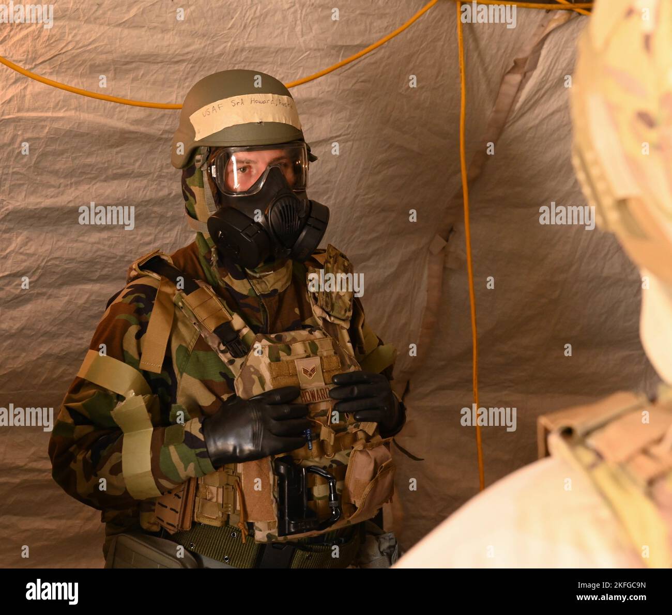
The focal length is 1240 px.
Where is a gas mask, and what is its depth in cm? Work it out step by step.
Position in the image: (264, 204)
Endpoints: (248, 147), (279, 258)
Apparent span = sqrt((279 - 248)**2 + (258 - 147)**2) = 115 px
Actual span ~ 21.5 cm
Distance = focal length * actual span / apparent span = 1240 * 21.5 / 115 = 231.8 cm
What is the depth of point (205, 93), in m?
2.349
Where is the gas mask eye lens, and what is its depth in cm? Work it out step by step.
Position in the image: (258, 167)
Endpoints: (210, 173), (307, 161)
Apparent span = sqrt((307 - 210)**2 + (173 - 161)**2) = 98 px
Actual span ~ 18.2 cm
Distance = focal length * actual span / apparent span = 1240 * 18.2 / 98 = 230.3 cm
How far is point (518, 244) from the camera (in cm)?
291.3
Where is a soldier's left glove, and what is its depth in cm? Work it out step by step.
Position in the image: (369, 400)
Endpoints: (333, 376), (403, 423)
Apparent span = sqrt((403 - 333)**2 + (423 - 376)**2) = 84 px
Actual span ~ 15.8 cm
Distance = focal length * actual span / apparent span = 1240 * 15.8 / 84 = 233.2 cm
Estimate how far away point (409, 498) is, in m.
3.057
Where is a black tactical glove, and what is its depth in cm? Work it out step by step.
Position in the image: (255, 427)
Endpoints: (205, 443), (308, 411)
Apparent span = sqrt((308 - 205)**2 + (443 - 411)**2) = 108 px
Actual span ~ 18.8 cm
Distance = focal length * actual span / apparent span = 1240 * 18.8 / 108 = 215.9 cm
